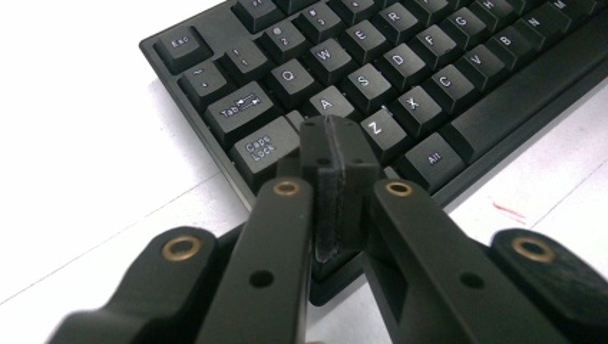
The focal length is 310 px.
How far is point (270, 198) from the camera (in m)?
0.072
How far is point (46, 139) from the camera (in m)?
0.128
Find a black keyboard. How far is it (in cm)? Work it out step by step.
Pixel: (452, 73)
Endpoints: (177, 103), (570, 103)
Apparent size = 570 - 177 = 393 px
True size ≈ 16.1 cm
Depth = focal length × true size / apparent size = 310 × 16.1 / 393 = 12.7 cm
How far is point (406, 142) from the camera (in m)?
0.116
